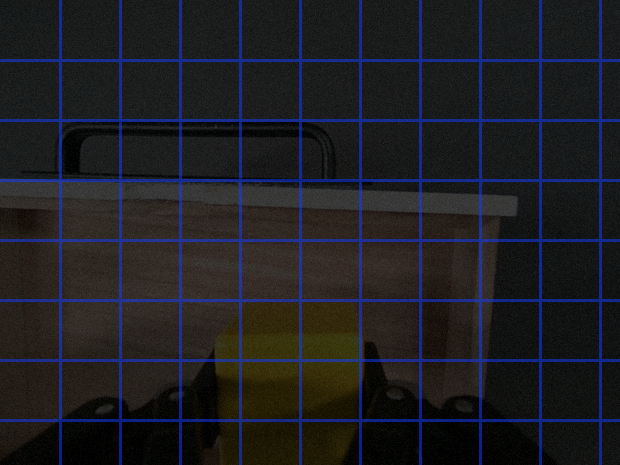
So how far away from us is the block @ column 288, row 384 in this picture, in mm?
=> 124
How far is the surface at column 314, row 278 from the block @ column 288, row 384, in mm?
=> 118
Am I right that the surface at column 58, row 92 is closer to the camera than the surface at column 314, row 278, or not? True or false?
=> False
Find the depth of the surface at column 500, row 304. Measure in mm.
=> 344
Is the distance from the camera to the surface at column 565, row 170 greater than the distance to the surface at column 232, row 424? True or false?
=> True
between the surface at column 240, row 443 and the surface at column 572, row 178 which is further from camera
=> surface at column 572, row 178
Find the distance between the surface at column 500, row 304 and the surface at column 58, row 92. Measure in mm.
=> 467
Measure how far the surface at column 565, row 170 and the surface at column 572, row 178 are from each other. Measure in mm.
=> 9
